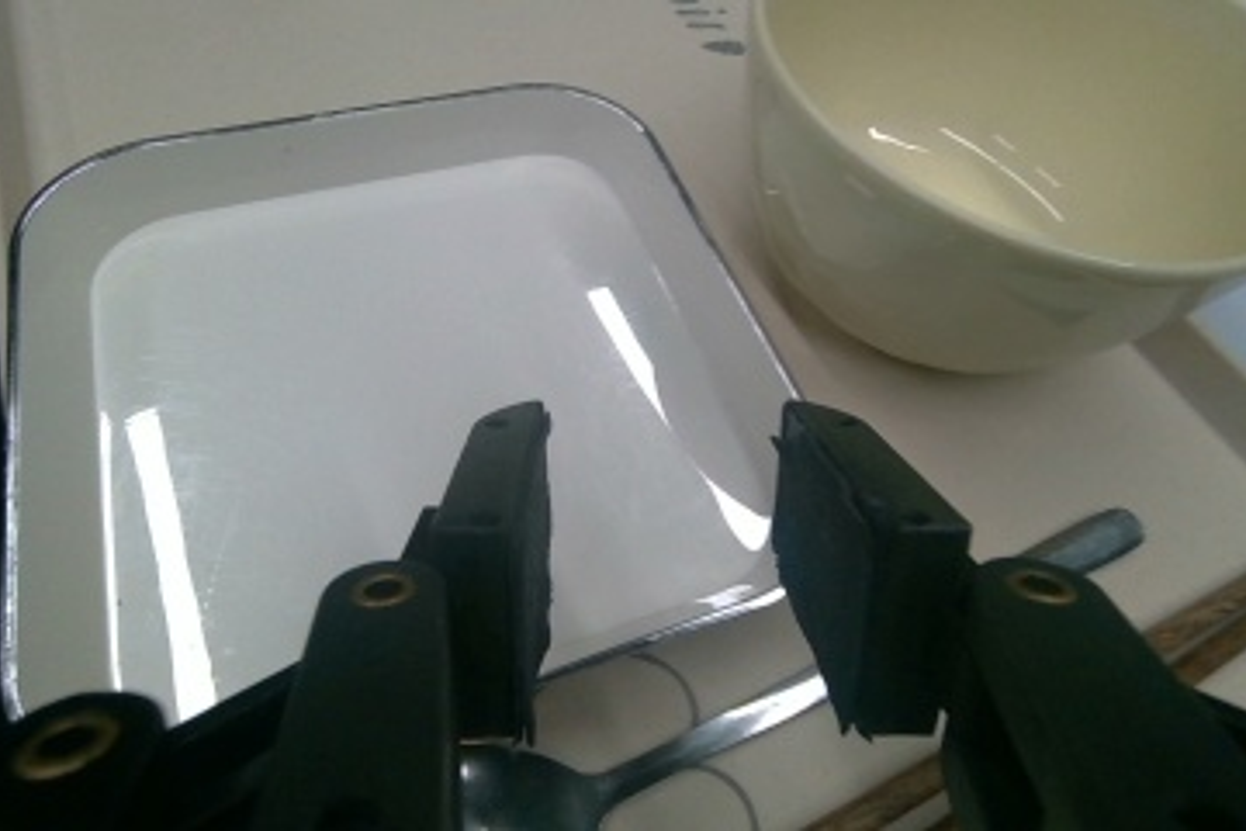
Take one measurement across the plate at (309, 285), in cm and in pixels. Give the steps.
True span ≈ 16.8 cm
Edges: (11, 444), (774, 350)
Span in the image = √((774 − 11)² + (444 − 350)²) = 769 px
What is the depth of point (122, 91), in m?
0.218
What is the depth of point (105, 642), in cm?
14.1
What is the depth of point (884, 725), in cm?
7.7
